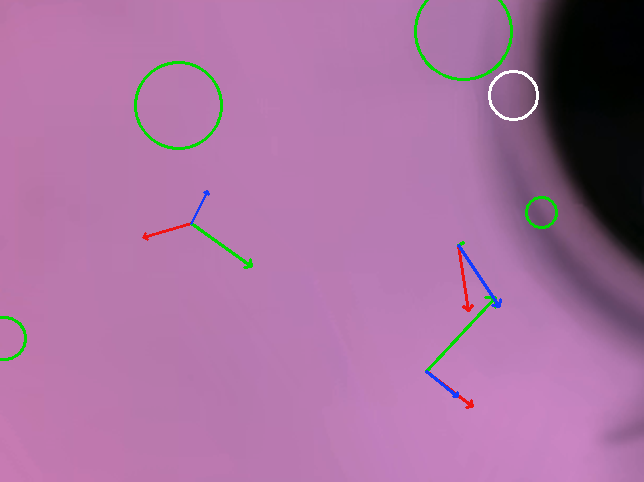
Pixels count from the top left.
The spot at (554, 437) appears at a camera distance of 28.2 cm.
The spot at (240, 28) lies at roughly 30.5 cm from the camera.
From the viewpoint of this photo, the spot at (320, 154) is 29.5 cm away.
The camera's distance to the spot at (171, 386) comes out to 30.1 cm.
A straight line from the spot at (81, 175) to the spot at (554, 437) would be 12.7 cm long.
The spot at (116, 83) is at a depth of 31.1 cm.
